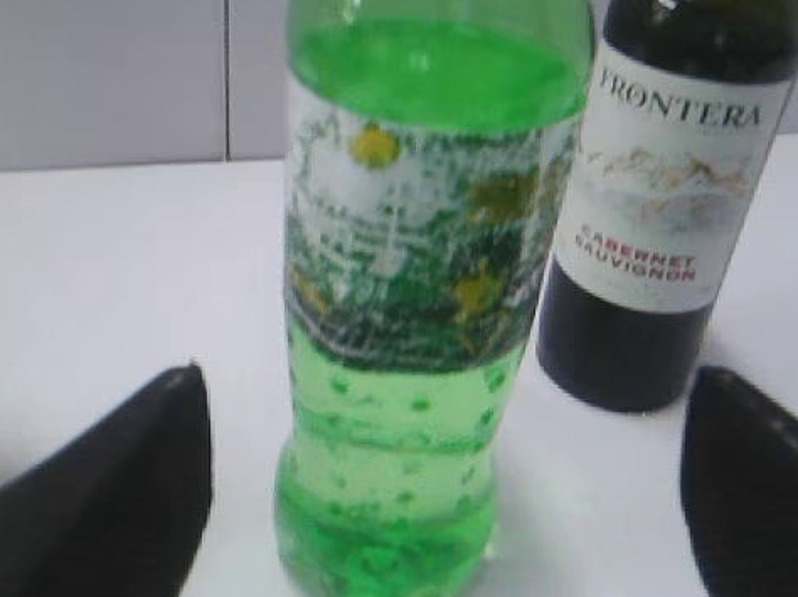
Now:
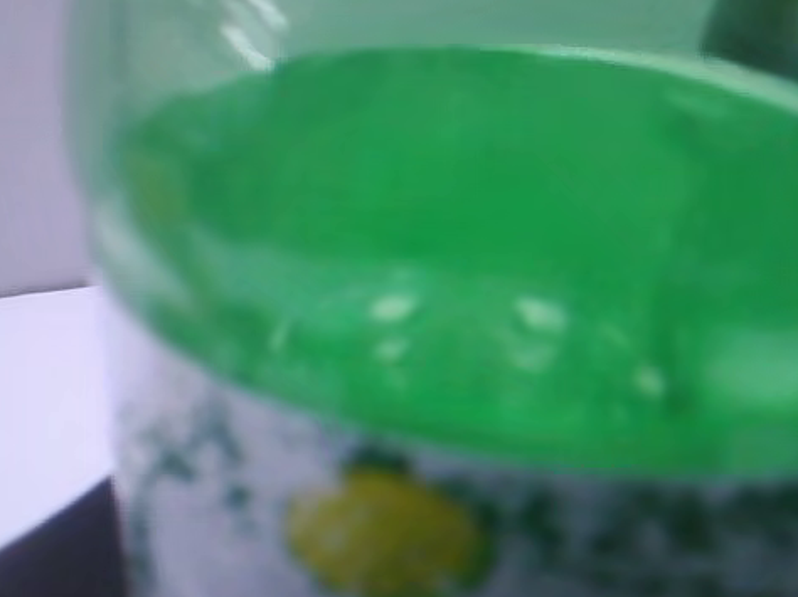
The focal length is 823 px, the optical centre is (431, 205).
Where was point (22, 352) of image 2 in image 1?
[171, 205]
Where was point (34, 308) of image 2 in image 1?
[176, 179]
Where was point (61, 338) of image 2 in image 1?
[195, 199]
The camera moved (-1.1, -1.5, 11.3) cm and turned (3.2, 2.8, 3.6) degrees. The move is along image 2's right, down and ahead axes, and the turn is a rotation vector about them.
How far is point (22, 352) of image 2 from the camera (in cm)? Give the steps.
Same point in image 1: (171, 205)
Lens distortion: small
Corrected for the turn = (171, 205) rotated by (-3.2, -2.8, -3.6) degrees = (127, 269)
Parallax in x = 127 - 22 = 105 px
Pixels from centre = 127 - 431 = -304 px
Depth = (focal length × move right - pixels from centre × move ahead) / parallax = (823 × (-1.1) - (-304) × 11.3) / 105 = (-905.3 - (-3435.2)) / 105 = 2529.9 / 105 = 24.1 cm
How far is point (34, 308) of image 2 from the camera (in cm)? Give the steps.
Same point in image 1: (176, 179)
Lens distortion: small
Corrected for the turn = (176, 179) rotated by (-3.2, -2.8, -3.6) degrees = (131, 243)
Parallax in x = 131 - 34 = 97 px
Pixels from centre = 131 - 431 = -300 px
Depth = (focal length × move right - pixels from centre × move ahead) / parallax = (823 × (-1.1) - (-300) × 11.3) / 97 = (-905.3 - (-3390)) / 97 = 2484.7 / 97 = 25.6 cm
